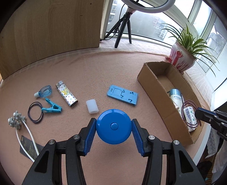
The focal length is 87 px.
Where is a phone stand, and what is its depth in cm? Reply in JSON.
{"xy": [122, 95], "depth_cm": 21.0}
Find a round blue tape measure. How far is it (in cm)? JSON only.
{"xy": [113, 135], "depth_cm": 10.3}
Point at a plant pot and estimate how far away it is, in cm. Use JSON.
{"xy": [181, 56], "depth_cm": 28.6}
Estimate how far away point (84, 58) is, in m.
0.270
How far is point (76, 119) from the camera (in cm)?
16.3
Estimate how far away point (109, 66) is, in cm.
26.9
